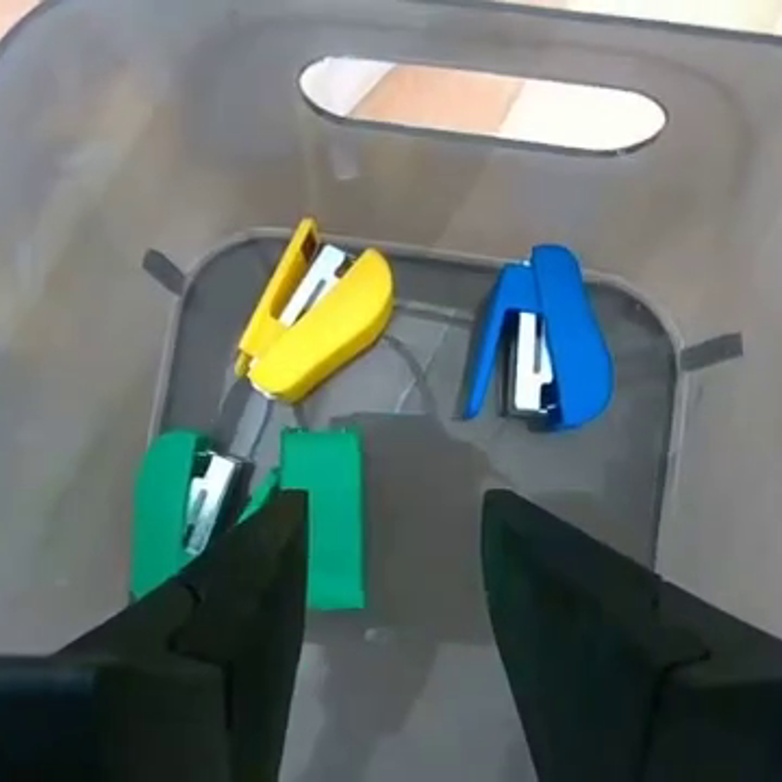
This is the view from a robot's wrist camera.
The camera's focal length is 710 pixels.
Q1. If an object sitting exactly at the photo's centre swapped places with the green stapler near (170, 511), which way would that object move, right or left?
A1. left

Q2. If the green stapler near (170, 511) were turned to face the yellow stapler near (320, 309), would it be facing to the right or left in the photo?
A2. right

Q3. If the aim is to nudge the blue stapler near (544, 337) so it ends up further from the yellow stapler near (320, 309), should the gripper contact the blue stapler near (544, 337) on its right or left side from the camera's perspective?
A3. left

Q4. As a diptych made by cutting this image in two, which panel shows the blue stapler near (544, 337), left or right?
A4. right

